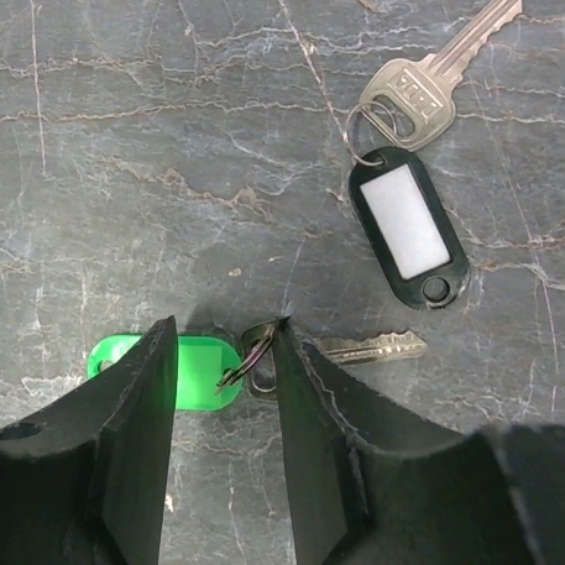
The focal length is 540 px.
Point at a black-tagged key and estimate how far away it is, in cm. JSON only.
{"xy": [402, 215], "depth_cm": 14.9}
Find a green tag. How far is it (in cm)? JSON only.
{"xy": [209, 355], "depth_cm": 15.4}
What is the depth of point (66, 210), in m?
0.167
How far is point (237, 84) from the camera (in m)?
0.158
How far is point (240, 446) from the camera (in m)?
0.162
